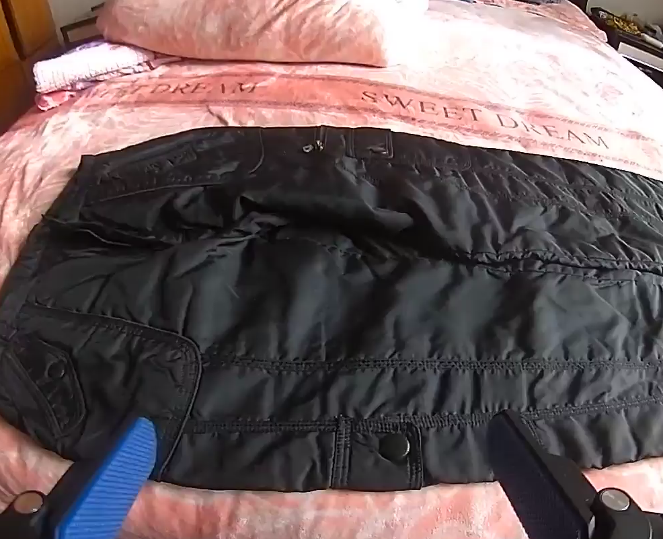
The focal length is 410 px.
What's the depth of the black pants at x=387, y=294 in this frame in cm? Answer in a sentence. It's about 33.7 centimetres away.
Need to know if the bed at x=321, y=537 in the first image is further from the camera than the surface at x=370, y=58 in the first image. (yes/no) no
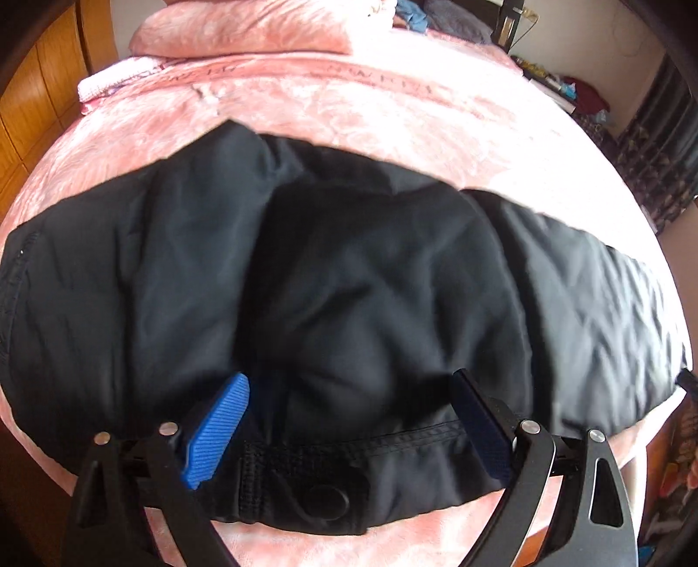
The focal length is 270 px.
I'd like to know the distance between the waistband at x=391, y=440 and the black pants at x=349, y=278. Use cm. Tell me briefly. About 6.7 centimetres.
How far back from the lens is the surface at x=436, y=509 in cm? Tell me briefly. Around 9.2 centimetres.
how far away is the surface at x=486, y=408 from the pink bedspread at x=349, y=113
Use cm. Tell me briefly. 30.7 centimetres
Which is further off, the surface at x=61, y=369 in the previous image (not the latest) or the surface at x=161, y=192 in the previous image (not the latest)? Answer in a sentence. It's the surface at x=161, y=192 in the previous image (not the latest).
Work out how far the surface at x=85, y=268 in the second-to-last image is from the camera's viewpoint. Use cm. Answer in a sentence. The surface at x=85, y=268 in the second-to-last image sits about 33.5 centimetres away.
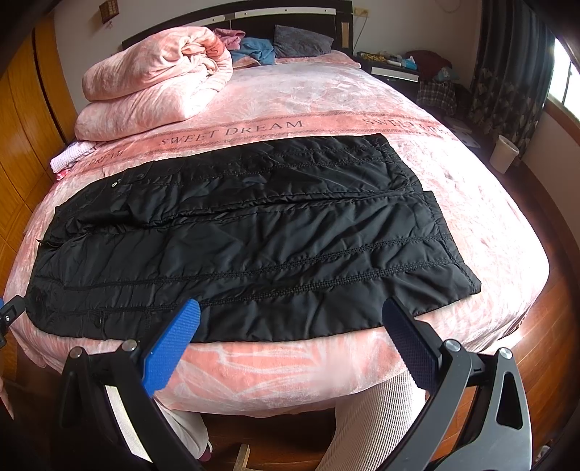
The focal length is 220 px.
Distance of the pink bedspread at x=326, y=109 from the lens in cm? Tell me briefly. 58.9 centimetres from the camera.
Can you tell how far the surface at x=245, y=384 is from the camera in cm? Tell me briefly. Estimated at 19.9 centimetres.
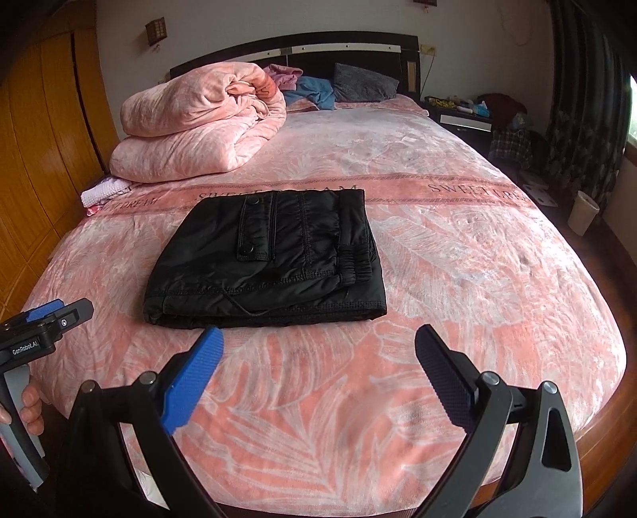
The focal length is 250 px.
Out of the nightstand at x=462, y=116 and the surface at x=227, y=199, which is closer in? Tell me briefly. Closer: the surface at x=227, y=199
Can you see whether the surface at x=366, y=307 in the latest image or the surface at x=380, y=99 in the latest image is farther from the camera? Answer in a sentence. The surface at x=380, y=99 in the latest image is the farther one.
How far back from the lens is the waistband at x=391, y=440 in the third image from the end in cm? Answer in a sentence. The depth is 9.3 centimetres.
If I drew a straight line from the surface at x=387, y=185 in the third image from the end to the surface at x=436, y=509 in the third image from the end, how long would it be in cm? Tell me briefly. About 16.7 centimetres, straight-line.
